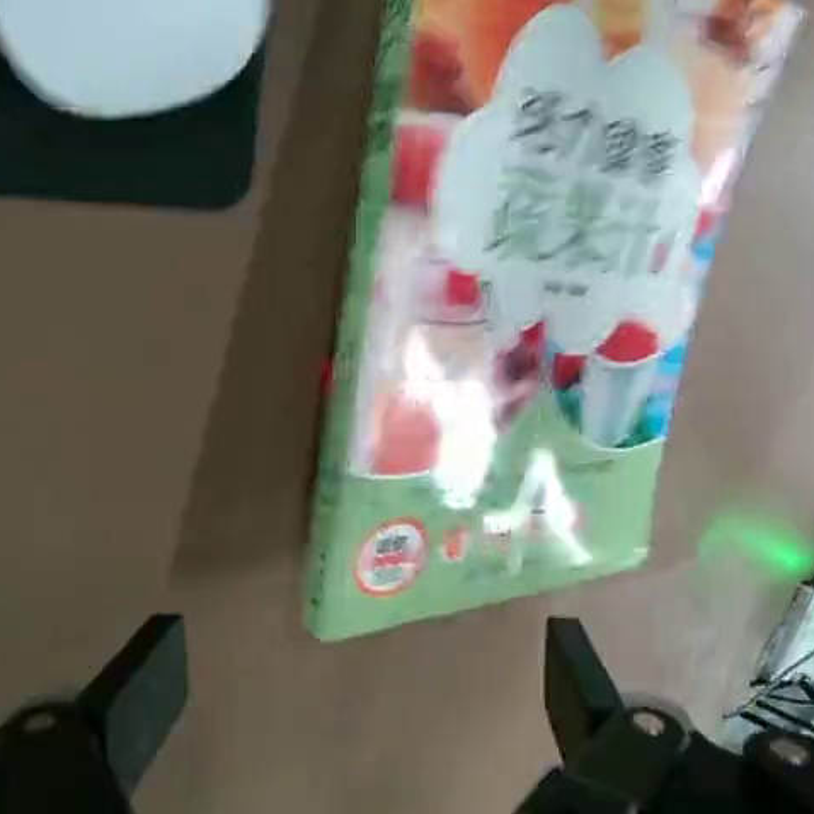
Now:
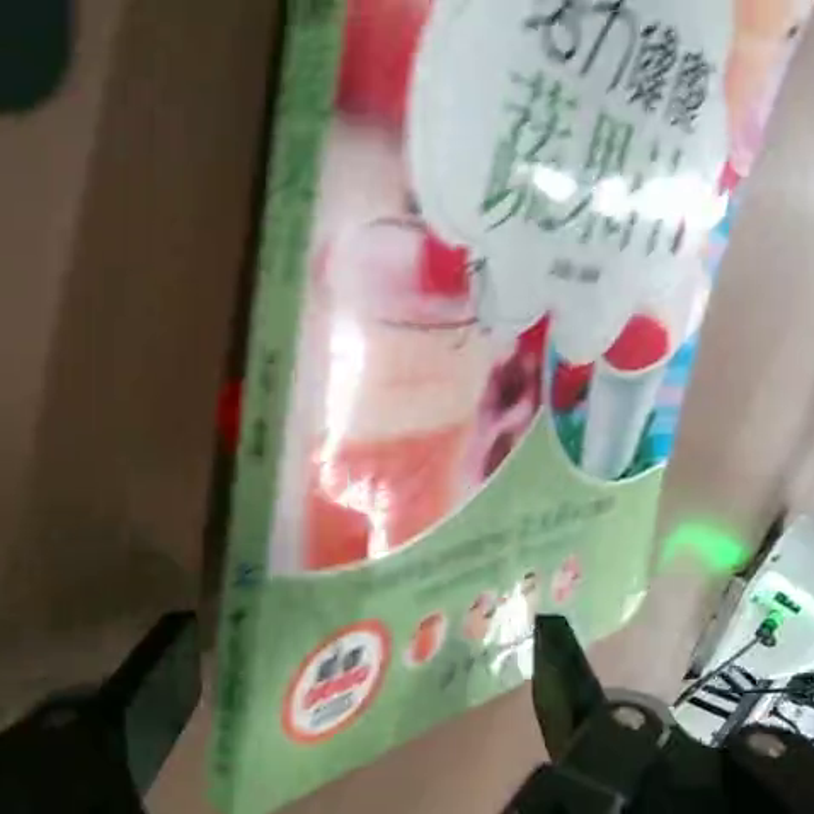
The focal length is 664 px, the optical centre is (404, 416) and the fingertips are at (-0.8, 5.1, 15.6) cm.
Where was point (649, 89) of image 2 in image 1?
[617, 162]
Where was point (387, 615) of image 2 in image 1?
[425, 517]
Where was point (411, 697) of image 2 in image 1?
[446, 583]
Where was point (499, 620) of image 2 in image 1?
[514, 540]
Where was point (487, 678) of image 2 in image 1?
[506, 583]
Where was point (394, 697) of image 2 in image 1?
[433, 580]
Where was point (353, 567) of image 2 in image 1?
[400, 477]
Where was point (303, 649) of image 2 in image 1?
[367, 527]
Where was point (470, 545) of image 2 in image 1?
[488, 479]
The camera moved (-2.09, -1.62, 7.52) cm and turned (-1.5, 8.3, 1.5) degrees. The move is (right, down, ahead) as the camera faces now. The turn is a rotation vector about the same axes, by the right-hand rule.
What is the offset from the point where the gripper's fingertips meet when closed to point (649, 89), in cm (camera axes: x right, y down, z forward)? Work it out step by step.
Same point in image 1: (617, 162)
Lens distortion: small
With the camera's turn undone = (617, 162) rotated by (1.5, -8.3, -1.5) degrees = (510, 147)
Parallax in x = 510 − 649 = -139 px
Pixels from centre = 510 − 404 = 106 px
Depth = (focal length × move right − pixels from centre × move ahead) ÷ parallax = (664 × (-2.09) − 106 × 7.52) ÷ (-139) = (-1387.76 − 797.12) ÷ (-139) = -2184.88 ÷ (-139) = 15.7 cm
Right of the camera = (x − centre x) × depth ÷ focal length = (649 − 404) × 15.7 ÷ 664 = 5.8 cm
Down from the camera = (y − centre y) × depth ÷ focal length = (89 − 416) × 15.7 ÷ 664 = -7.7 cm
Offset = (right, down, depth) − fingertips = (5.8, -7.7, 15.7) − (-0.8, 5.1, 15.6) = (6.6, -12.8, 0.1) cm
Would the fingertips close on that exact spot? no
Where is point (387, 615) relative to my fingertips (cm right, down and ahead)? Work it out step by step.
Same point in image 1: (425, 517)
Lens distortion: small
With the camera's turn undone = (425, 517) rotated by (1.5, -8.3, -1.5) degrees = (331, 500)
Parallax in y = 500 − 615 = -115 px
Pixels from centre = 500 − 416 = 84 px
Depth = (focal length × move down − pixels from centre × move ahead) ÷ parallax = (664 × (-1.62) − 84 × 7.52) ÷ (-115) = (-1075.68 − 631.68) ÷ (-115) = -1707.36 ÷ (-115) = 14.8 cm
Right of the camera = (x − centre x) × depth ÷ focal length = (387 − 404) × 14.8 ÷ 664 = -0.4 cm
Down from the camera = (y − centre y) × depth ÷ focal length = (615 − 416) × 14.8 ÷ 664 = 4.4 cm
Offset = (right, down, depth) − fingertips = (-0.4, 4.4, 14.8) − (-0.8, 5.1, 15.6) = (0.4, -0.7, -0.8) cm
Would the fingertips close on that exact spot? yes
